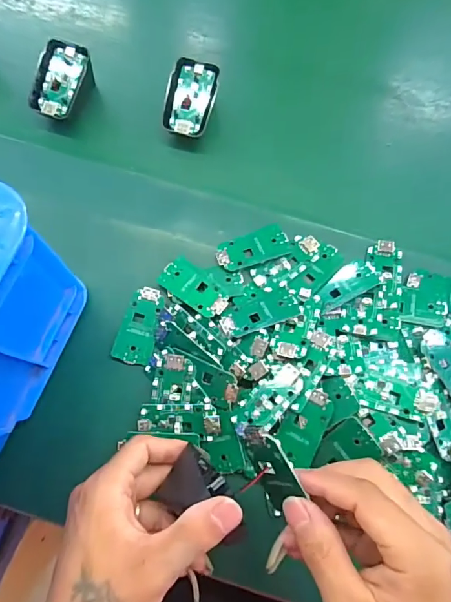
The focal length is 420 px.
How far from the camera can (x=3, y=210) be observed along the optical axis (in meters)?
0.23

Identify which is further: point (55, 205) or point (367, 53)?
point (367, 53)

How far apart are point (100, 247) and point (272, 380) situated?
224 millimetres

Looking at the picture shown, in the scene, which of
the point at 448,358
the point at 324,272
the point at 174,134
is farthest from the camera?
the point at 174,134

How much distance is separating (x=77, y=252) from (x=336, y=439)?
30.0 centimetres

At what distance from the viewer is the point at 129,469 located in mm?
257

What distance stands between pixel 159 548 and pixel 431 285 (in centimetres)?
28.9

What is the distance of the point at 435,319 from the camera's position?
343 millimetres

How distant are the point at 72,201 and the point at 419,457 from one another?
376mm

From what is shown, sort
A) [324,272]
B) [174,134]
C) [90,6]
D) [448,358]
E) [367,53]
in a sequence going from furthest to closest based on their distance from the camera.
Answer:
1. [367,53]
2. [90,6]
3. [174,134]
4. [324,272]
5. [448,358]

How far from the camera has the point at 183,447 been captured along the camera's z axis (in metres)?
0.29

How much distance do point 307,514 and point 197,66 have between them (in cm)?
38.0

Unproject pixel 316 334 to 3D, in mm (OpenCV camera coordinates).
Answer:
(71, 27, 330)

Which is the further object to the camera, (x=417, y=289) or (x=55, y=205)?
(x=55, y=205)

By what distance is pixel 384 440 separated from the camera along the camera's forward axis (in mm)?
301

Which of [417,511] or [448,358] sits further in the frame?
[448,358]

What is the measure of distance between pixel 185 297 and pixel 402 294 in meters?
0.18

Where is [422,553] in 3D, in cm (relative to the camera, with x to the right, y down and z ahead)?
(9.4, 12.0, 19.9)

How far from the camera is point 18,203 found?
0.753 ft

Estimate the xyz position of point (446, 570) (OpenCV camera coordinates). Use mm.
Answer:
(104, 128, 198)

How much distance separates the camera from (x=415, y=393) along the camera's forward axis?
308 mm

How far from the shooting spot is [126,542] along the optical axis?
0.23 m

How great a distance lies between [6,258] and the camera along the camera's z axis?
0.22 metres
